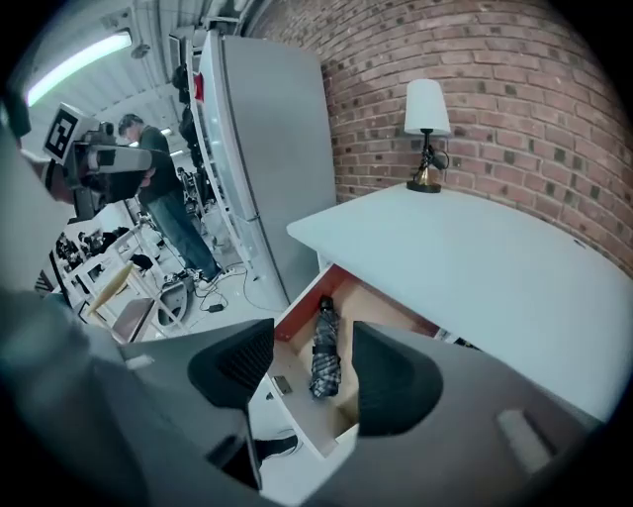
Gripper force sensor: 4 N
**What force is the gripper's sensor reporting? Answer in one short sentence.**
The gripper's force sensor is reporting 4 N.

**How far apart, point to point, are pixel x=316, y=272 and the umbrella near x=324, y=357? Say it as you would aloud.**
Seventy centimetres

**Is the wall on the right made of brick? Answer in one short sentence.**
Yes, the wall on the right is made of brick.

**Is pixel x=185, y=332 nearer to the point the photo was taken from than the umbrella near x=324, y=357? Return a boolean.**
False

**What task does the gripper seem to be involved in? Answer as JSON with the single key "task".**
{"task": "putting an umbrella into a drawer or taking it out"}

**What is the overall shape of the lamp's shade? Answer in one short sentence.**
The lampshade is a slightly tapered cylinder.

